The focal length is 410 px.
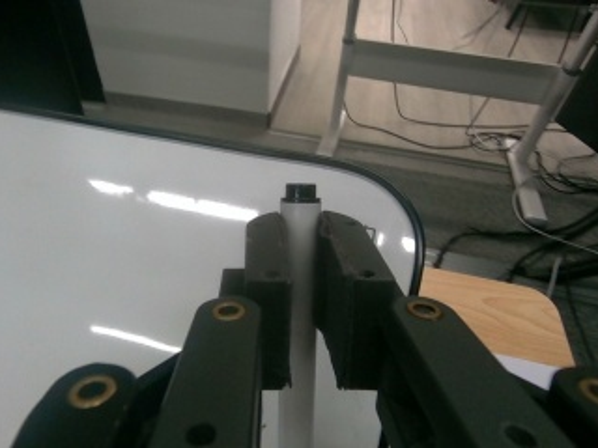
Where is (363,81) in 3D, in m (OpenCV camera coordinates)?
(0.338, -0.763, 2.198)

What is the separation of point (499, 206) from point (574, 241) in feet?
0.860

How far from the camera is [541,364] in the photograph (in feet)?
1.150

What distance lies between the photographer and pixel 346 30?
153.7cm

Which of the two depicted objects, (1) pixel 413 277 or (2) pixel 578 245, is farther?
(2) pixel 578 245

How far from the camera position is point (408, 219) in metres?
0.139

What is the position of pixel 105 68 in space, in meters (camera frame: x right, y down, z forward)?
(-0.910, -0.735, 1.829)

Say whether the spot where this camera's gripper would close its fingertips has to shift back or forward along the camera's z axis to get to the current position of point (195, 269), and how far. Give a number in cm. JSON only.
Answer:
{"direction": "forward", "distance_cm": 3.1}

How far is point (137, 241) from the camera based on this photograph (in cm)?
14.5

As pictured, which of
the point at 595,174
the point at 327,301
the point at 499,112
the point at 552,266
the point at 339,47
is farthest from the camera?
the point at 339,47

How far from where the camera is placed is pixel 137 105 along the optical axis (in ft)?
6.339

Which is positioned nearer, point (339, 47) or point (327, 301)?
point (327, 301)

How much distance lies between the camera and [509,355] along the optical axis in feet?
1.244

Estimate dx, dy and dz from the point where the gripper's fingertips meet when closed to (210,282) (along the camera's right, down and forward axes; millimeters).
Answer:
(-31, 13, 30)

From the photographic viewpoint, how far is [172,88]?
1.859 metres

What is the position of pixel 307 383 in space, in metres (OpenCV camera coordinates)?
(0.002, 0.043, 0.109)

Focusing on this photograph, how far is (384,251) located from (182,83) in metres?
1.912

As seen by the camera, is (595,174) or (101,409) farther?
(595,174)

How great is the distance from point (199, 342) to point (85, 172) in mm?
113

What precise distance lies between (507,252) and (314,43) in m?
1.777

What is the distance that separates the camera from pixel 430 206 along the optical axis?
1561 mm

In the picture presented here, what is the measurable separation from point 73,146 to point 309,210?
0.105 m

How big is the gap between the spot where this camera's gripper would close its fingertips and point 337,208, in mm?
35

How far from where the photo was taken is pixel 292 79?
2199 mm

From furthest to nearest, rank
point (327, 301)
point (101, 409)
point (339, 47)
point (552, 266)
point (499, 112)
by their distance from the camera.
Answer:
point (339, 47) → point (499, 112) → point (552, 266) → point (327, 301) → point (101, 409)

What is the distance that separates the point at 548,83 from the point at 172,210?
1.808 m

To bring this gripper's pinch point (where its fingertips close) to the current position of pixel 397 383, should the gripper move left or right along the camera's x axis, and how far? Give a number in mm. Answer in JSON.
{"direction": "right", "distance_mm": 18}
